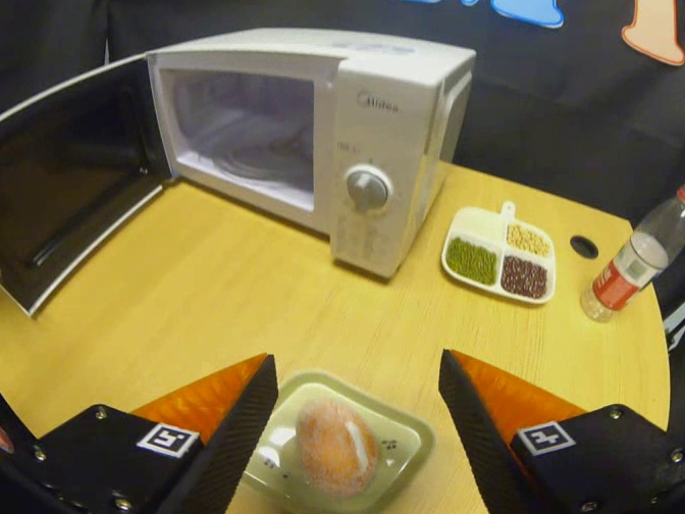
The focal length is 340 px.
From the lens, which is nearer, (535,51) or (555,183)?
(535,51)

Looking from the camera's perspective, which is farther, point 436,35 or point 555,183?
point 555,183

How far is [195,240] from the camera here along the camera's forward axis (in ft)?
1.252

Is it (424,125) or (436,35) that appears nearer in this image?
(424,125)

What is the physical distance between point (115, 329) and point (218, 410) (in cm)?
27.0

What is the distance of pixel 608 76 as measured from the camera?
33.7cm

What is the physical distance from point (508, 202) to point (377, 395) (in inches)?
14.48

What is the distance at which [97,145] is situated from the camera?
30.8 centimetres

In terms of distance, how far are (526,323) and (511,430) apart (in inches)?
10.80

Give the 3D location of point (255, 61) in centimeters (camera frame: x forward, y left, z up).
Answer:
(23.4, 8.1, 19.4)

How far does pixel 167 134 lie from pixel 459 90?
1.312 ft

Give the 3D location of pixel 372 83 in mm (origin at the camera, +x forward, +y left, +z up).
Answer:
(187, -19, 130)

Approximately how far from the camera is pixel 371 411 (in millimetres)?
252

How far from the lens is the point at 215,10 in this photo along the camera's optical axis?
19.37 inches

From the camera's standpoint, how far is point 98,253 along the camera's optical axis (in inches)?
13.81

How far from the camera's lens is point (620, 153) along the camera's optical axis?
1.361 ft

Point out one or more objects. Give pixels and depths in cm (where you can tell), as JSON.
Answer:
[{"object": "plate", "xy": [409, 446], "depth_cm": 22.7}, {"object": "open oven", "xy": [315, 133], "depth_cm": 27.0}, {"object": "food", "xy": [335, 448]}]

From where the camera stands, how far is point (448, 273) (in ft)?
1.193
